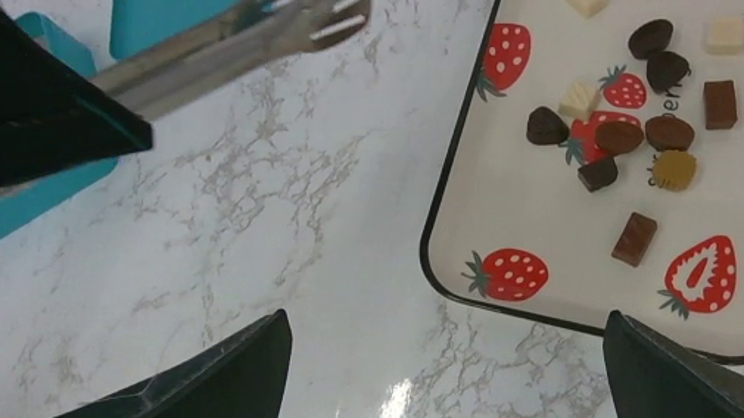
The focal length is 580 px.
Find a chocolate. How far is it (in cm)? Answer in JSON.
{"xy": [632, 246], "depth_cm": 40.9}
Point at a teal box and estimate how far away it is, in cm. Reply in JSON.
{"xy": [3, 217], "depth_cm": 55.0}
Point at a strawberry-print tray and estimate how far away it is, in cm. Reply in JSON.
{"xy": [517, 240], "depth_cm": 44.4}
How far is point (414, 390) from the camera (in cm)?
43.0
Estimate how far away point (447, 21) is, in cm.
52.9
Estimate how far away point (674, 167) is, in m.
0.418
